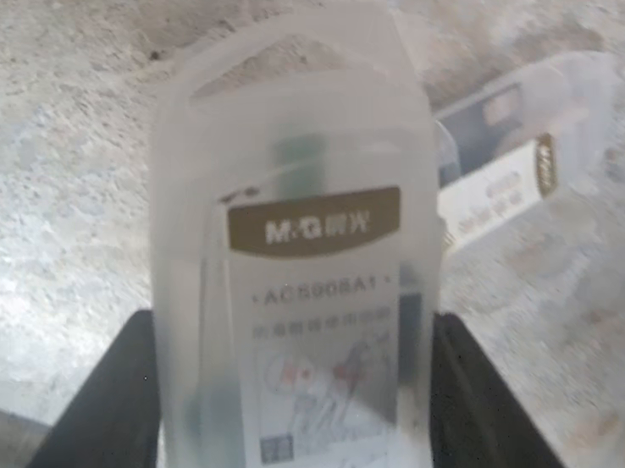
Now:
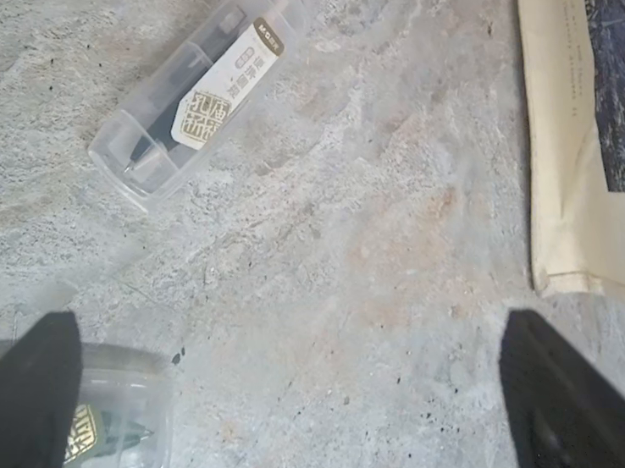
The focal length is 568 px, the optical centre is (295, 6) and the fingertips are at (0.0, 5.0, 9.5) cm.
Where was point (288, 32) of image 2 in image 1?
[568, 166]
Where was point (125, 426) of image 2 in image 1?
out of view
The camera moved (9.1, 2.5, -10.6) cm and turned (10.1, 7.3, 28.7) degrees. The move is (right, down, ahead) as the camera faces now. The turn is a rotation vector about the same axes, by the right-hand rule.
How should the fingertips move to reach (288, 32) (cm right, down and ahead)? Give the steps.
Match in image 1: (568, 166)
Lens distortion: small
Corrected for the turn = (568, 166) rotated by (-10.1, -7.3, -28.7) degrees = (561, 128)
Parallax in x = 561 - 288 = 273 px
Pixels from centre = 561 - 295 = 266 px
Depth = (focal length * move right - pixels from centre * move ahead) / parallax = (568 * 9.1 - 266 * (-10.6)) / 273 = (5168.8 - (-2819.6)) / 273 = 7988.4 / 273 = 29.3 cm
Right of the camera = (x - centre x) * depth / focal length = (288 - 295) * 29.3 / 568 = -0.4 cm
Down from the camera = (y - centre y) * depth / focal length = (32 - 6) * 29.3 / 568 = 1.3 cm
From the fingertips = (right, down, depth) - fingertips = (-0.4, 1.3, 29.3) - (0.0, 5.0, 9.5) = (-0.4, -3.7, 19.8) cm
Between the fingers? no
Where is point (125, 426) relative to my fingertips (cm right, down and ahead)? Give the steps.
Match in image 1: out of view, so can't triangulate
Depth by eye ≈ 24.0 cm
Right of the camera ≈ -7.1 cm
Down from the camera ≈ 16.6 cm
From the fingertips = (right, down, depth) - fingertips = (-7.1, 16.6, 24.0) - (0.0, 5.0, 9.5) = (-7.1, 11.6, 14.5) cm
Between the fingers? no
